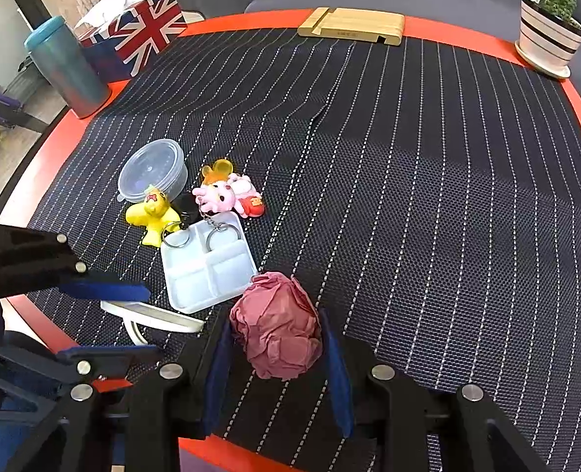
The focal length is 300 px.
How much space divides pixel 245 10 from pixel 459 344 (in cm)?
71.0

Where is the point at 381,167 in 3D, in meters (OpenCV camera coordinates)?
(0.064, -0.048, 0.203)

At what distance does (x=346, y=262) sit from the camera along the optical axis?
0.580 ft

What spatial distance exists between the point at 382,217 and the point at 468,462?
157mm

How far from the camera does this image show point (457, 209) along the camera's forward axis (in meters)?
0.180

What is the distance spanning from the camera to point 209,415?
69 mm

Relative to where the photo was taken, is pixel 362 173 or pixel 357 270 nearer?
pixel 357 270

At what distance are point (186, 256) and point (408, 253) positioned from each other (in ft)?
0.458

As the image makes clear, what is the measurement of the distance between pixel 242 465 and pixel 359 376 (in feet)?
0.359

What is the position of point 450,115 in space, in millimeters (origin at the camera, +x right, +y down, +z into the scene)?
(139, -104, 221)

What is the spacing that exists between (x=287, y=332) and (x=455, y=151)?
189 mm

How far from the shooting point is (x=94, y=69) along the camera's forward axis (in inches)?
12.11

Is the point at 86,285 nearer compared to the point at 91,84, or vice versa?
the point at 86,285

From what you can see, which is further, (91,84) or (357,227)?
(91,84)

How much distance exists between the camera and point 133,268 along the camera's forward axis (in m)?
0.200

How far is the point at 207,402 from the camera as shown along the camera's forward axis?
0.069 meters

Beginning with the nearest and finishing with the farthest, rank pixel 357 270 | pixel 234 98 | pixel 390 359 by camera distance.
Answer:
pixel 390 359
pixel 357 270
pixel 234 98

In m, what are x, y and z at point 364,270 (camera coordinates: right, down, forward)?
(0.043, 0.020, 0.173)

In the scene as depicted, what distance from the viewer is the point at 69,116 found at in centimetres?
35.7

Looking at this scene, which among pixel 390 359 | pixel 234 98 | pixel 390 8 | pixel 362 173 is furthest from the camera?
pixel 390 8

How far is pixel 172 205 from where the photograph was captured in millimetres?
199

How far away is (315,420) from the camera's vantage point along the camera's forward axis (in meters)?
0.138
